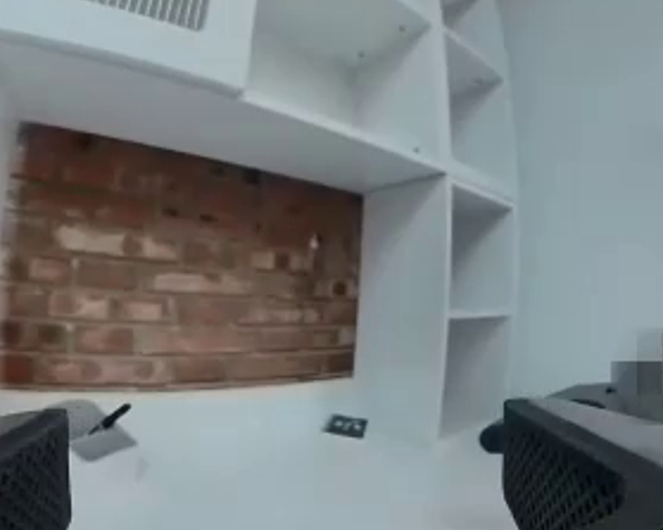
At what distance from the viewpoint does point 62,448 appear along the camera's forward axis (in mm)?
90

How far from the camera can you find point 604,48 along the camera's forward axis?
28.76 inches

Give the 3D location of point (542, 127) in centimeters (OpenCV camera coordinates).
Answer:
(57.1, -35.6, 86.5)

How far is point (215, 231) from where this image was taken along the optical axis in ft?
2.28

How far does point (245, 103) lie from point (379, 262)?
458mm

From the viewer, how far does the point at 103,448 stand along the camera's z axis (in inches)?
14.67

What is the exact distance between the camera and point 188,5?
0.34 metres

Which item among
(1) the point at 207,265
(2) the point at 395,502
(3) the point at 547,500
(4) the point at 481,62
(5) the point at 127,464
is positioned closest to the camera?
(3) the point at 547,500

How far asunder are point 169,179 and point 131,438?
459 mm

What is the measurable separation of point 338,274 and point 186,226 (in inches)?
15.40

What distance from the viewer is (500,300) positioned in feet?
2.68

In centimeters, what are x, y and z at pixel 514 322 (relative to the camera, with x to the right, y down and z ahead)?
(42.4, 13.5, 80.3)

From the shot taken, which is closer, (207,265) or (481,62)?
(207,265)

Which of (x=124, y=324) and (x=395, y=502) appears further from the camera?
(x=124, y=324)

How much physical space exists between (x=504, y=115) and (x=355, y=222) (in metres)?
0.47

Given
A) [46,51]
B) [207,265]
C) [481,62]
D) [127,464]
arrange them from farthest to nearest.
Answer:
[481,62], [207,265], [127,464], [46,51]

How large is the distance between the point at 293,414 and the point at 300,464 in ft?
0.55

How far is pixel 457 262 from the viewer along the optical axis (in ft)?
2.99

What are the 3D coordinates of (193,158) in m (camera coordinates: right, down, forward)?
(-0.272, -0.212, 0.662)

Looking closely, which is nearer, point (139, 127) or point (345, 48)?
point (139, 127)

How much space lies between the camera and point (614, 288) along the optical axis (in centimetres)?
72.6

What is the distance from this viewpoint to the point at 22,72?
0.962ft

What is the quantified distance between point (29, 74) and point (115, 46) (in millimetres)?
132
